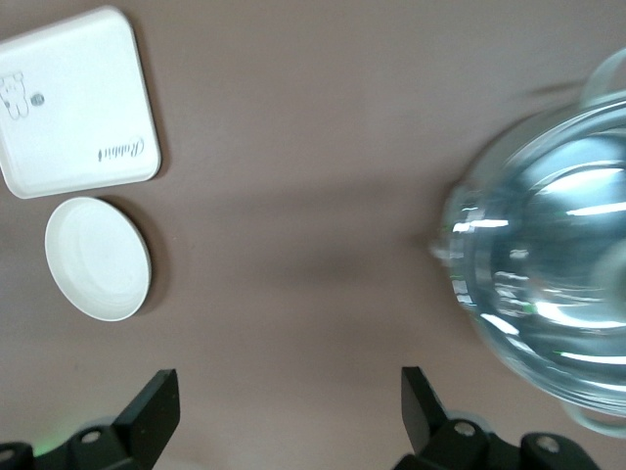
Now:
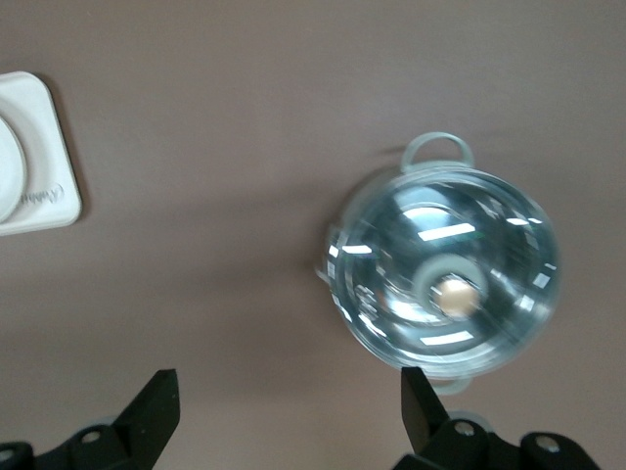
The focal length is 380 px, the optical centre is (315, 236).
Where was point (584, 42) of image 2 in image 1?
out of view
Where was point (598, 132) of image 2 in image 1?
out of view
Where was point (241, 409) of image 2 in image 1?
[320, 405]
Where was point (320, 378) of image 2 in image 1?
hidden
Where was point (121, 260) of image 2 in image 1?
[199, 224]
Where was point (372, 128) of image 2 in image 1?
[523, 58]
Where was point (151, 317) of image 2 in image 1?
[227, 290]
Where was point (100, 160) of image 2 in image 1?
[181, 107]
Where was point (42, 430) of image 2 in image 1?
[119, 394]
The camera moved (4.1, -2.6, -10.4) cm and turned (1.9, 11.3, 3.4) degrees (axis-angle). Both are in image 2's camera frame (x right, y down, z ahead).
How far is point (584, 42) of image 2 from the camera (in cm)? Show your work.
Same point in image 1: out of view, so can't triangulate
Estimated depth ≈ 46.0 cm
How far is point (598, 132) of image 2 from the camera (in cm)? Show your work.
Same point in image 1: out of view, so can't triangulate
Estimated depth ≈ 48.2 cm
